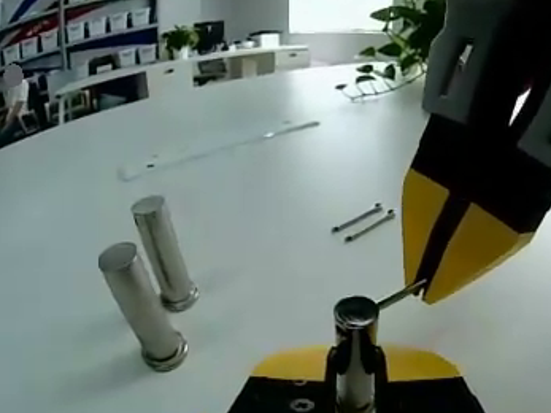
Prompt: At what distance from the camera does point 156,267 appear? Roughly is fine.
Response: 0.2 meters

Prompt: What's the distance from my viewpoint to point 159,92? Roughly is fine.
Response: 2.7 meters

Prompt: Give the 3D distance separating the spare cotter pins located at 359,218 and point 358,18. Roughly is fine.
Response: 3.5 meters

